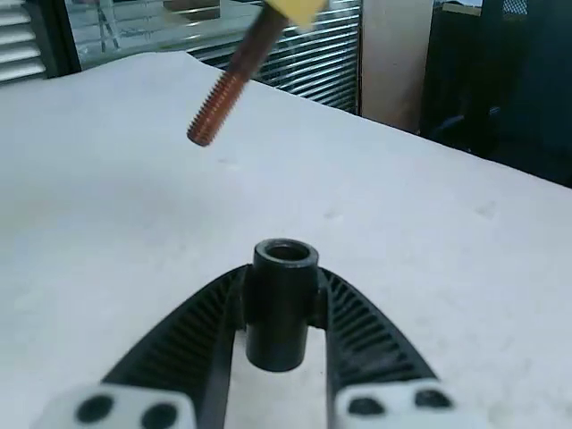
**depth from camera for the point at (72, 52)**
approximately 0.644m

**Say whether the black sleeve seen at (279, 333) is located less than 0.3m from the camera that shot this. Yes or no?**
yes

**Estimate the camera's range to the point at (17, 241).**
approximately 0.304m

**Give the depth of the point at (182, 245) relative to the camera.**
approximately 0.305m

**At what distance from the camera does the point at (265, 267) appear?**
approximately 0.118m

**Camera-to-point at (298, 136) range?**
approximately 0.463m

